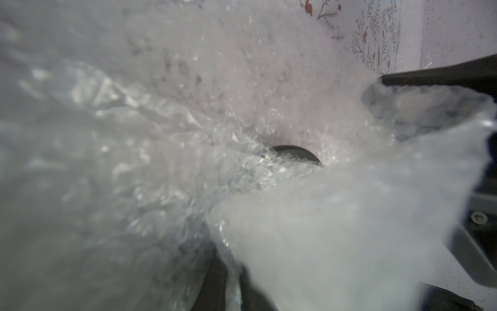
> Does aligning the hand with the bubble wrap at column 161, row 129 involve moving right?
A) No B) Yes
A) No
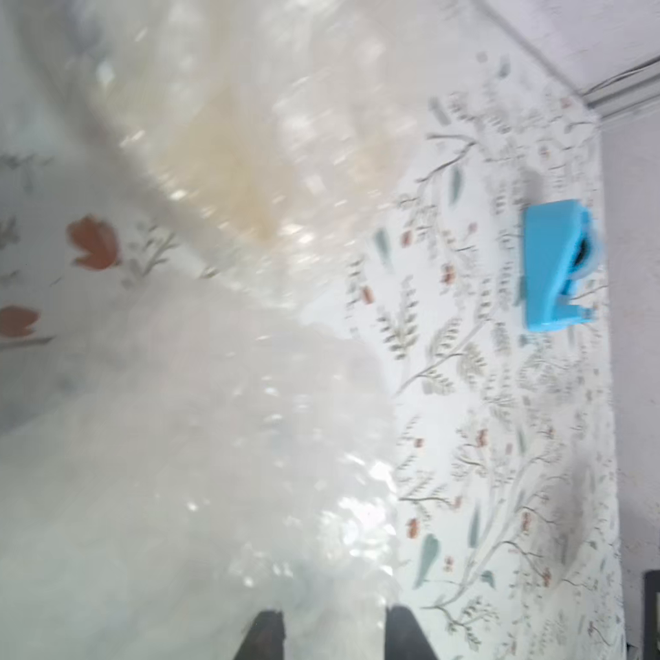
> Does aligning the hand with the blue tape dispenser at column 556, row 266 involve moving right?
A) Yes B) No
A) Yes
